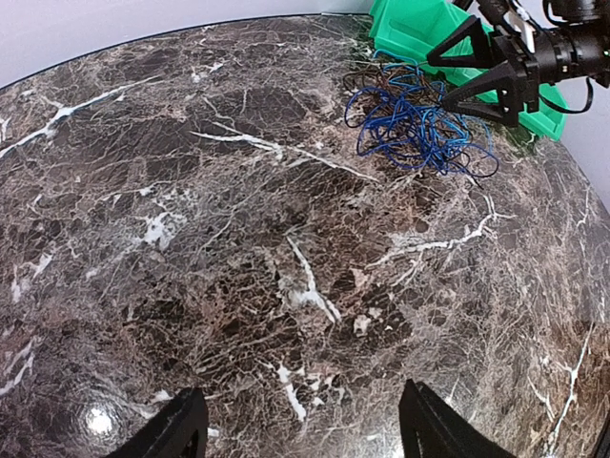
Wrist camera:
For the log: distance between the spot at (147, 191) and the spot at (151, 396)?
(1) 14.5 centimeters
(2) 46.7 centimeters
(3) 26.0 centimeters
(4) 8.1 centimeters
(1) 14.5 centimeters
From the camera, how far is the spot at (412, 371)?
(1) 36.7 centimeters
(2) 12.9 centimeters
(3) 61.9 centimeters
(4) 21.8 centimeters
(4) 21.8 centimeters
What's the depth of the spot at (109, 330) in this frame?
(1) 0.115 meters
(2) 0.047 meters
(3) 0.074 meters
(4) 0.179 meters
(4) 0.179 meters
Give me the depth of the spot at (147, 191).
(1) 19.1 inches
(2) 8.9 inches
(2) 8.9 inches
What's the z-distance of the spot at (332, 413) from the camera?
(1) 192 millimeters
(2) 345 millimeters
(1) 192 millimeters
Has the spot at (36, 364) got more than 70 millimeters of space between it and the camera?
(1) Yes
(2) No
(1) Yes
